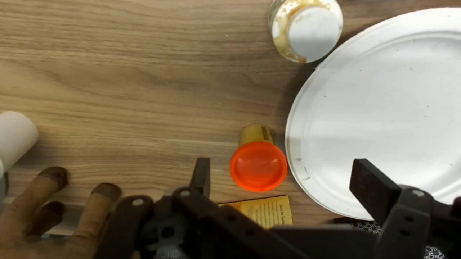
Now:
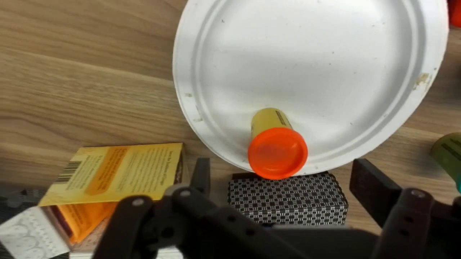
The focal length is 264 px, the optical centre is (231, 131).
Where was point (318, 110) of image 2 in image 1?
[416, 156]
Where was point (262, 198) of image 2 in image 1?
hidden
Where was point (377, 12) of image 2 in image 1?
out of view
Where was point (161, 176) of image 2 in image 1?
hidden
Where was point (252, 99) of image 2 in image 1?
[351, 153]
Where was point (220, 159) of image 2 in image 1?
[320, 206]
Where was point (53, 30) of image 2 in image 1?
[187, 120]
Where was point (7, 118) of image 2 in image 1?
[144, 188]
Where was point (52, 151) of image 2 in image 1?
hidden
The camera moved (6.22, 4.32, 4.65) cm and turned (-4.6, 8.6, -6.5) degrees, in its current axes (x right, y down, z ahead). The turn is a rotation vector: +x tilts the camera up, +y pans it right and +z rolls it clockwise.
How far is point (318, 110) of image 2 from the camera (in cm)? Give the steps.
Match in image 1: (416, 156)
Lens distortion: small
Corrected for the turn = (416, 156) rotated by (4.6, -8.6, 6.5) degrees = (359, 150)
Shift in x = 359 - 318 = 41 px
Pixels from centre = 359 - 231 = 128 px
Depth = (focal length * move right - pixels from centre * move ahead) / shift = (264 * 6.22 - 128 * 4.65) / 41 = (1642.08 - 595.2) / 41 = 1046.88 / 41 = 25.5 cm
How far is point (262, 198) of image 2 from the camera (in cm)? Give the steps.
Match in image 1: hidden, so can't triangulate
Estimated depth ≈ 26.7 cm
